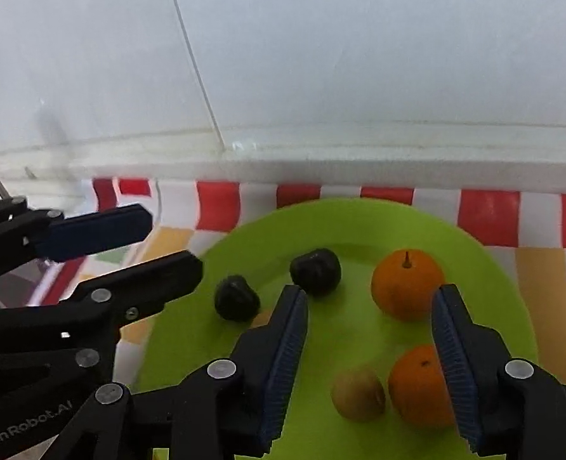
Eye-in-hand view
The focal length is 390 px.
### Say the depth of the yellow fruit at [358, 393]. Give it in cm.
17.1 centimetres

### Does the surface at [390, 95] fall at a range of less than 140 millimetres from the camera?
No

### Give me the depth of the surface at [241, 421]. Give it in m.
0.073 metres

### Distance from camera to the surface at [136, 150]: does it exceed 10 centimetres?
Yes

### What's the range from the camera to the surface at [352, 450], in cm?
17.1 centimetres

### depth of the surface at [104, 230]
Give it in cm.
15.9 centimetres

